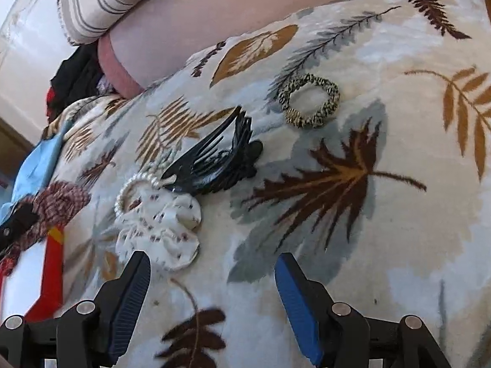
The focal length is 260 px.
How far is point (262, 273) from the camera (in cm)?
15.9
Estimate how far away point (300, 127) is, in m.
0.214
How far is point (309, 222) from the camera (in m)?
0.162
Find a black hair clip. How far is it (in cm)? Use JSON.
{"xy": [206, 169], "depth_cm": 21.9}
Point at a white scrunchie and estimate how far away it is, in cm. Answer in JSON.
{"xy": [156, 222], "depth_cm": 20.4}
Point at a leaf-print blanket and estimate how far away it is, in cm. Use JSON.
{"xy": [418, 203], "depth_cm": 11.9}
